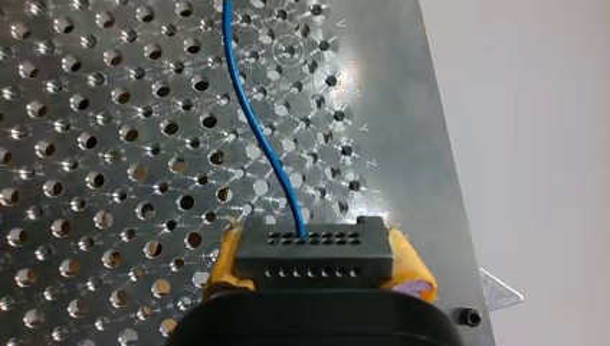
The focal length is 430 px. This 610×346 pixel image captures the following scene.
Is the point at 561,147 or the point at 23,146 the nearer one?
the point at 23,146

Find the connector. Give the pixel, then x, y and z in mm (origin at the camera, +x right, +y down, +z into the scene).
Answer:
[314, 250], at (2, 16, 103)

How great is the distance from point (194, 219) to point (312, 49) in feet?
0.370

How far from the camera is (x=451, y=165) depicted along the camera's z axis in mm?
251

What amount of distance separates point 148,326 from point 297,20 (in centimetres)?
17.9

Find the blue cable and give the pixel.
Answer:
(229, 59)

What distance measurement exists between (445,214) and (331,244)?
0.525 feet

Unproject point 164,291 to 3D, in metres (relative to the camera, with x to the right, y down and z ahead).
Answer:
(-0.072, 0.054, 0.220)

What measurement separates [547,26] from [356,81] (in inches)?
5.32

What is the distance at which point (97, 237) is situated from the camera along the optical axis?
216mm

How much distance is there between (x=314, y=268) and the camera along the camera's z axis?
0.101 metres

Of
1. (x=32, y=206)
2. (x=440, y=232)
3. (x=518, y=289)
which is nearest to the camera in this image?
(x=32, y=206)

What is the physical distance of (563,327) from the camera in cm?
27.4

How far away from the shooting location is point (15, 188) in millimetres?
211

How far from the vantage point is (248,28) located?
9.27 inches

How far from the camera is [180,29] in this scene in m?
0.229

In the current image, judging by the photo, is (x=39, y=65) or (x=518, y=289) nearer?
(x=39, y=65)

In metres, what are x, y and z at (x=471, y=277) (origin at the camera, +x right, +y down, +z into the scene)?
(0.094, 0.053, 0.248)

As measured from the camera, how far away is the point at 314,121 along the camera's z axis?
23.9cm
